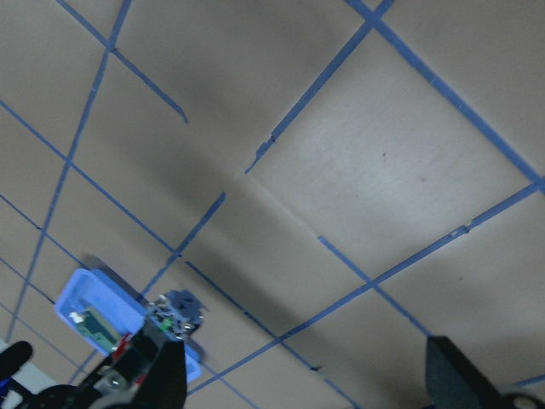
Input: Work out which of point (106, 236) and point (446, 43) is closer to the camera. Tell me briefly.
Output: Point (446, 43) sits closer.
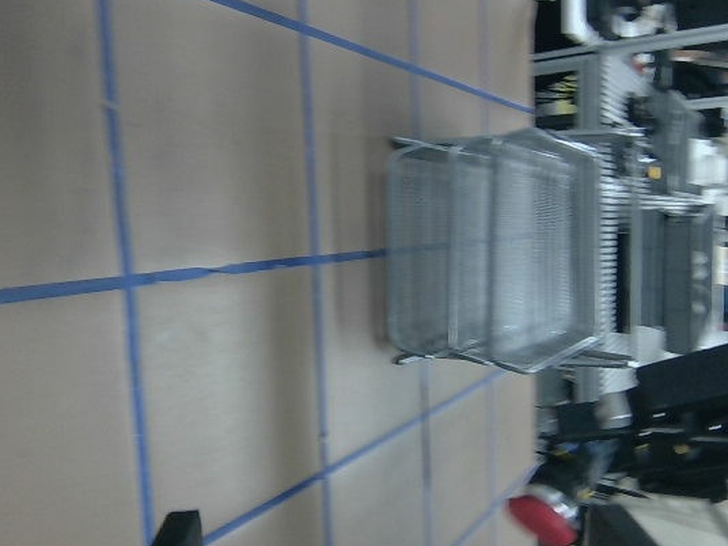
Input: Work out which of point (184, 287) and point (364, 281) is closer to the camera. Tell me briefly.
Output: Point (184, 287) sits closer.
